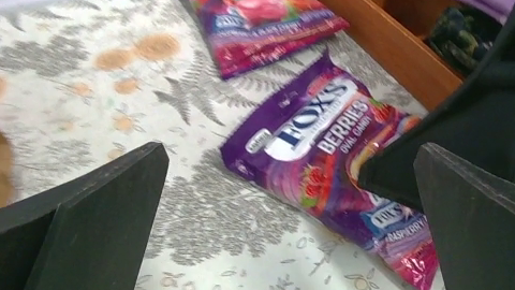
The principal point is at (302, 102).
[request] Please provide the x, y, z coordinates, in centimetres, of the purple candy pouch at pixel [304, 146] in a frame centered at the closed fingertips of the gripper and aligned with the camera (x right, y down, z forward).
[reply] [0.6, 1.2, 14.1]
